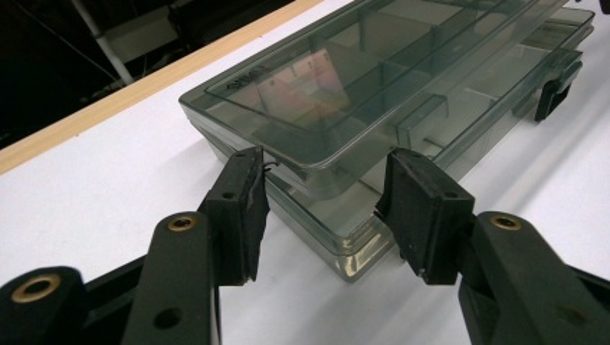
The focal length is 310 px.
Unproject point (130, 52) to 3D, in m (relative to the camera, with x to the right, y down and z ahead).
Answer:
(-0.792, -0.545, 1.405)

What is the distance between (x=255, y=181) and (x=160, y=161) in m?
0.160

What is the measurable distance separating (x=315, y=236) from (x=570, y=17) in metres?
0.200

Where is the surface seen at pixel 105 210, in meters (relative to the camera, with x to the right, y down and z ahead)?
(-0.126, 0.024, 0.197)

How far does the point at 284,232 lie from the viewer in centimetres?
16.1

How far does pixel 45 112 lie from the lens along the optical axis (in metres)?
1.396

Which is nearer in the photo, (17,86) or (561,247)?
(561,247)

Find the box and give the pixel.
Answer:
(403, 74)

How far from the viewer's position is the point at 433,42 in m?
0.185

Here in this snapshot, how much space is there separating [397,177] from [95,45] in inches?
69.81

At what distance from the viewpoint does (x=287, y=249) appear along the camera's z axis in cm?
15.3

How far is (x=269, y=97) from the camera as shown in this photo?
0.596ft

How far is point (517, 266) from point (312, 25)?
0.207m

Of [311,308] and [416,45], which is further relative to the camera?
[416,45]

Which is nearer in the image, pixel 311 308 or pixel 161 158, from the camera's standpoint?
pixel 311 308

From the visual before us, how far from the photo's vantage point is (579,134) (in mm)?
167

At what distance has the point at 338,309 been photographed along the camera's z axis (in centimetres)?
13.0

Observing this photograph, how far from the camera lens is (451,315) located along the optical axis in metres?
0.120
